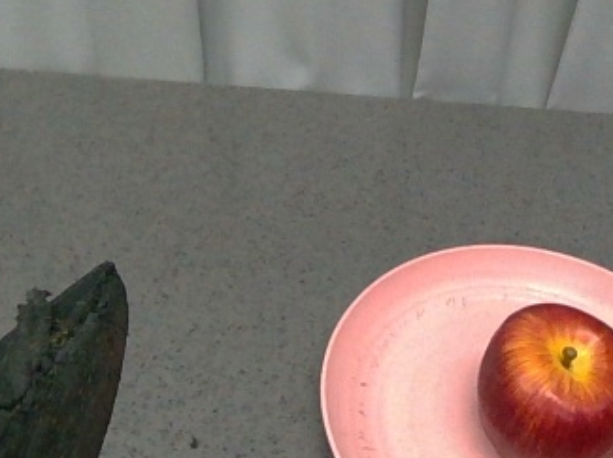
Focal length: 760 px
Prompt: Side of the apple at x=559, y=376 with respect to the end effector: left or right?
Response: The answer is right.

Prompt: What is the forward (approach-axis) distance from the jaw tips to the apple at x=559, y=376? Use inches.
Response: 6.7 in along the approach axis.

